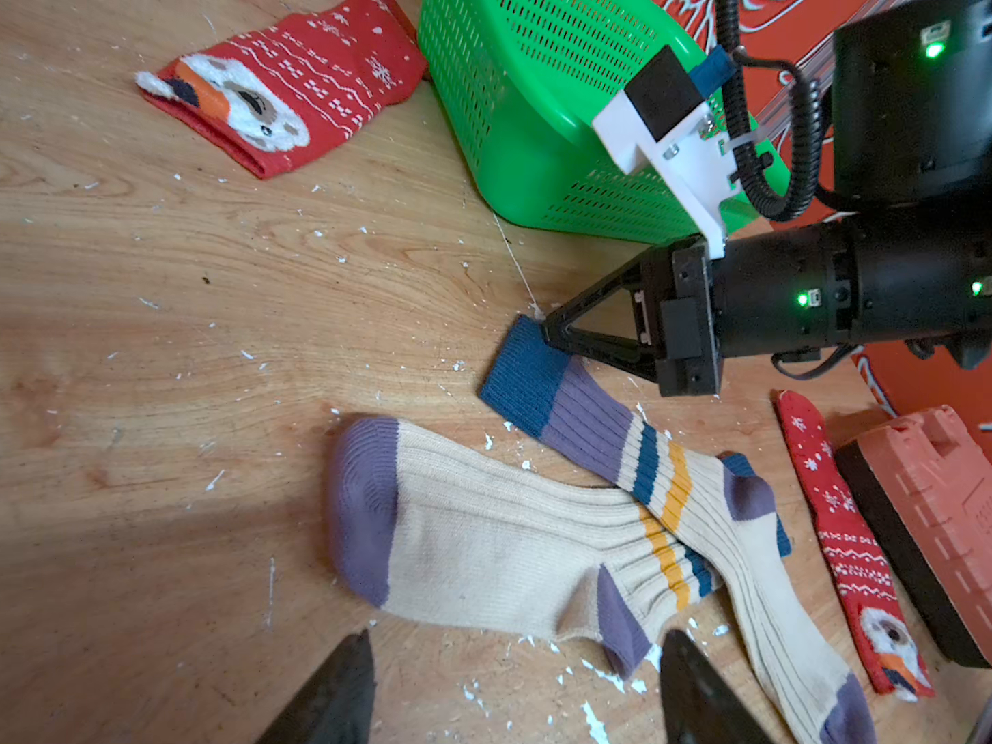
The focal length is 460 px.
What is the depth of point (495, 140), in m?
0.292
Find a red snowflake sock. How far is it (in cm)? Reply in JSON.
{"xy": [859, 567], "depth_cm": 36.7}
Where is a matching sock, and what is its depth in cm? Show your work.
Pixel: (468, 544)
Endpoints: (490, 628), (538, 476)
Span in pixels = √((538 - 490)² + (628 - 476)²) = 159 px
Actual span ≈ 7.4 cm
Depth = focal length × actual span / span in pixels = 460 × 7.4 / 159 = 21.4 cm
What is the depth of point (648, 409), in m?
0.326
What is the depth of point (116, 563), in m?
0.144
